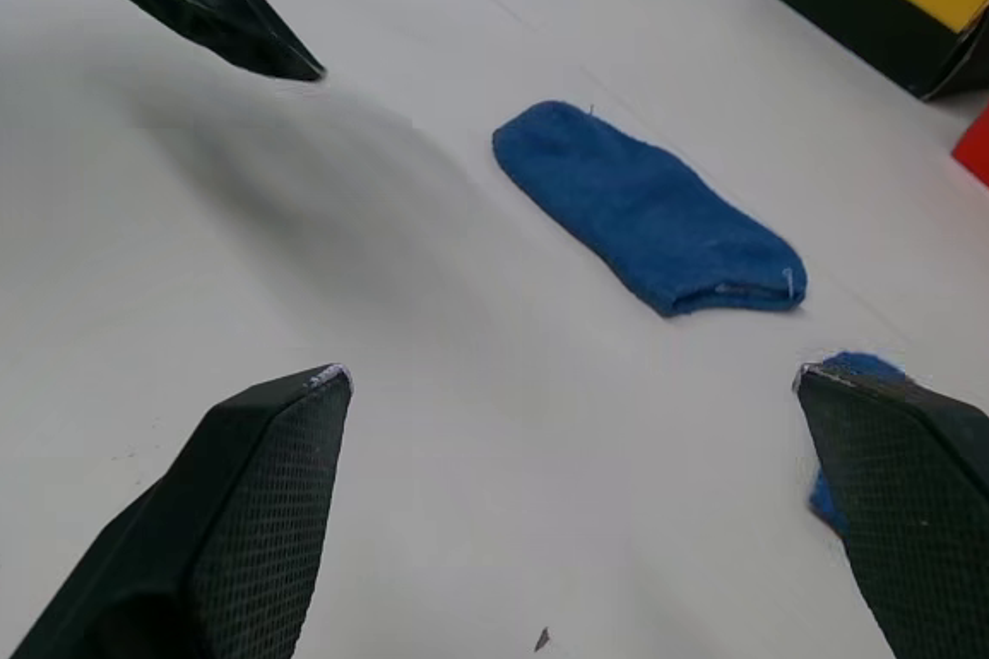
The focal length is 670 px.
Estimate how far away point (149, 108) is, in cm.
31.0
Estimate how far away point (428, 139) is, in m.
0.343
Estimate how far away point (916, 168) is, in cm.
44.1
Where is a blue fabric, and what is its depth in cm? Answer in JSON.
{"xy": [686, 252], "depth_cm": 31.5}
